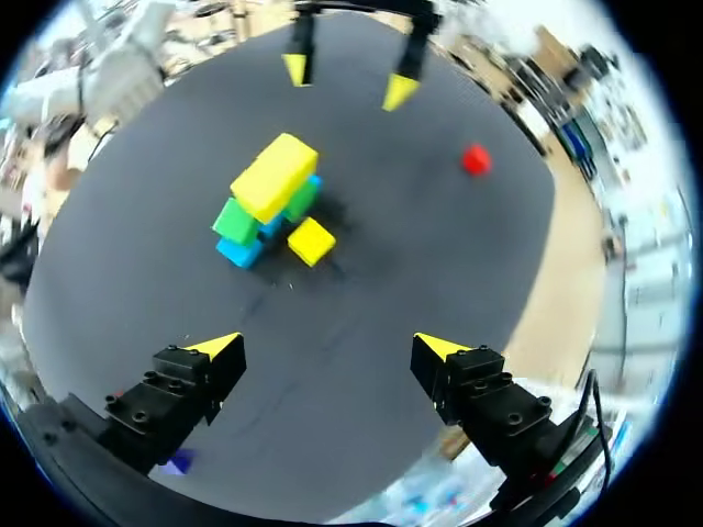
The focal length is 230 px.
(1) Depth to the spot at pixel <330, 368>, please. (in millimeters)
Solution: ~217 millimeters
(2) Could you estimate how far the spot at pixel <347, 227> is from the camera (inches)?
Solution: ~10 inches
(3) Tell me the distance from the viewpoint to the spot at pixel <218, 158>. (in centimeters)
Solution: ~23 centimeters
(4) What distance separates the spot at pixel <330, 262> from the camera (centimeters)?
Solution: ~23 centimeters
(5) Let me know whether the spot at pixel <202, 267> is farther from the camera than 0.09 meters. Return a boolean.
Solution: True
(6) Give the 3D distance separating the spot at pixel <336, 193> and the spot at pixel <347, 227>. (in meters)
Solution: ~0.04 meters
